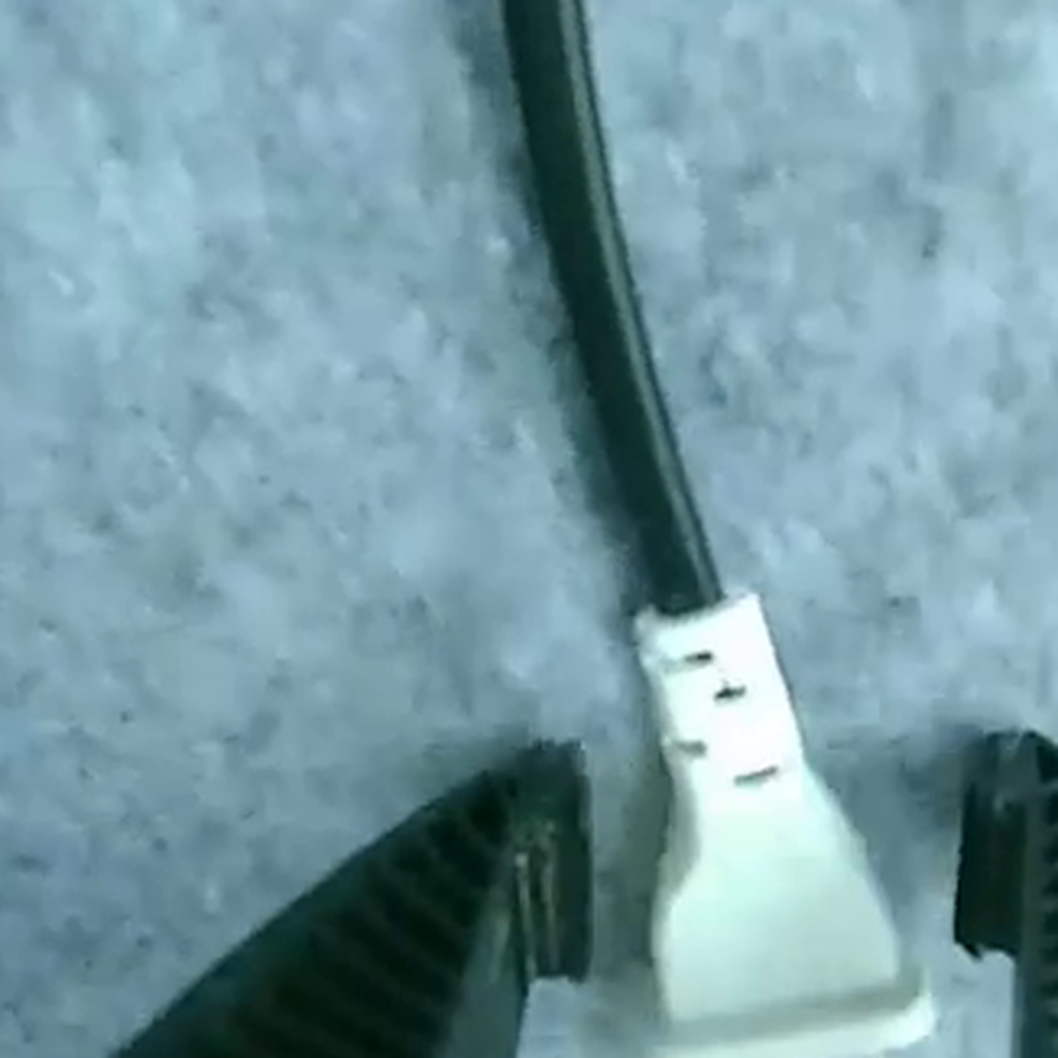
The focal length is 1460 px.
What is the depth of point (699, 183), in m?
0.099
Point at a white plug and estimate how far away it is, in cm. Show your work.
Location: (783, 968)
Edge pixels: (653, 929), (859, 840)
Size in pixels = sqrt((859 - 653)^2 + (929 - 840)^2) = 224 px
Real size ≈ 1.8 cm
Depth = focal length * real size / size in pixels = 1460 * 1.8 / 224 = 11.7 cm
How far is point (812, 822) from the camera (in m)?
0.118
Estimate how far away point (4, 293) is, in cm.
10.0
